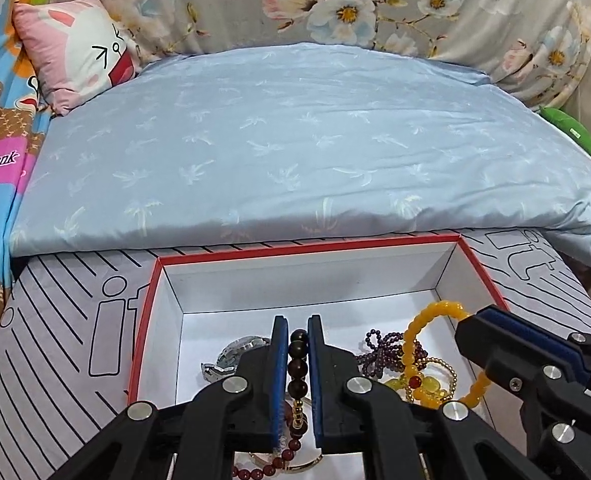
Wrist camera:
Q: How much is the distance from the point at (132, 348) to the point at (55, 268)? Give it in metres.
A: approx. 0.153 meters
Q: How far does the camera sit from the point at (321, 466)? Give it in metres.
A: approx. 0.155 meters
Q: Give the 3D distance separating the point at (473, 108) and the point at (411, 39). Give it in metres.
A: approx. 0.429 meters
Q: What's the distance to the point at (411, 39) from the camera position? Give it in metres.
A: approx. 0.846 meters
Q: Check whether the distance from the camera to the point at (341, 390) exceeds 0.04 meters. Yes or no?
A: yes
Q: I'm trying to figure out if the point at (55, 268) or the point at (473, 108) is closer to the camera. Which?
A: the point at (55, 268)
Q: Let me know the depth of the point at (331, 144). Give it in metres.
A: approx. 0.392 meters
